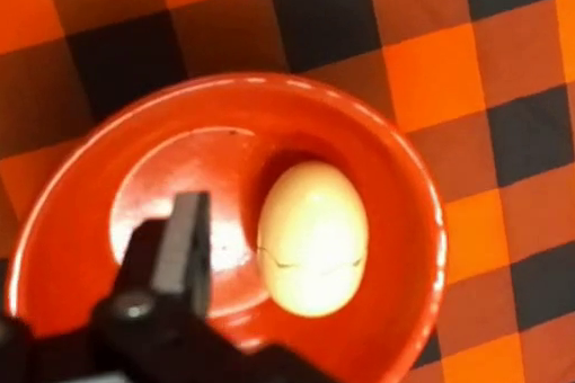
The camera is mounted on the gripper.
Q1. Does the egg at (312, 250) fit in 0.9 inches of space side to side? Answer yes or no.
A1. no

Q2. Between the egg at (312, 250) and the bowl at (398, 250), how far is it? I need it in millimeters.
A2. 40 millimeters

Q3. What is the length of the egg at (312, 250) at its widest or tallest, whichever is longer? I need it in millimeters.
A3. 62 millimeters

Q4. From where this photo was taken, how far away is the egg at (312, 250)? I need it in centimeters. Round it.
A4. 32 centimeters

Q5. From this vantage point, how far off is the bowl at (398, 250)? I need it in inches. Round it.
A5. 13 inches

